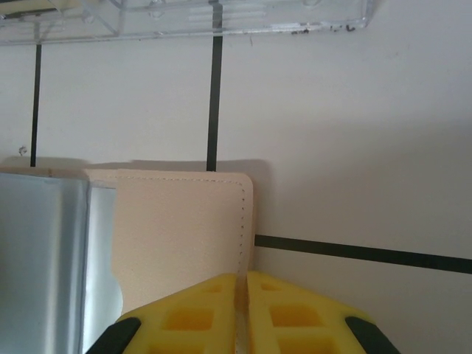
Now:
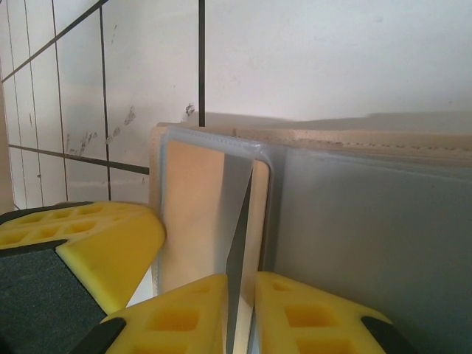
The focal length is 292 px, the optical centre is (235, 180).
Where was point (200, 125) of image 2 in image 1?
[31, 164]
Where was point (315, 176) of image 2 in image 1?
[103, 200]
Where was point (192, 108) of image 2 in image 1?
[24, 149]
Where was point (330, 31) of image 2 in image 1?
[118, 110]
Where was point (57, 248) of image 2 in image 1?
out of view
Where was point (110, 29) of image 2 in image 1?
out of view
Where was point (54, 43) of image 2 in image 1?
out of view
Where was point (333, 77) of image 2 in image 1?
[120, 139]
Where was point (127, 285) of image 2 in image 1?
out of view
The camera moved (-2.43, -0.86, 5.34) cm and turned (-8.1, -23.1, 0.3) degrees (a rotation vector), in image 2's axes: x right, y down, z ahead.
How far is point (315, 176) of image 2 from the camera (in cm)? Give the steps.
Match in image 1: (103, 200)
Lens distortion: small
Corrected for the turn = (103, 200) rotated by (8.1, 23.1, -0.3) degrees = (229, 159)
Disparity in x = 229 - 315 = -86 px
Pixels from centre = 229 - 235 = -6 px
Depth = (focal length * move right - pixels from centre * move ahead) / disparity = (292 * (-2.43) - (-6) * 5.34) / (-86) = (-709.56 - (-32.04)) / (-86) = -677.52 / (-86) = 7.9 cm
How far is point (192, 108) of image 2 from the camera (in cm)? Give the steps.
Match in image 1: (24, 149)
Lens distortion: small
Corrected for the turn = (24, 149) rotated by (8.1, 23.1, -0.3) degrees = (166, 116)
Disparity in x = 166 - 192 = -26 px
Pixels from centre = 166 - 235 = -69 px
Depth = (focal length * move right - pixels from centre * move ahead) / disparity = (292 * (-2.43) - (-69) * 5.34) / (-26) = (-709.56 - (-368.46)) / (-26) = -341.1 / (-26) = 13.1 cm
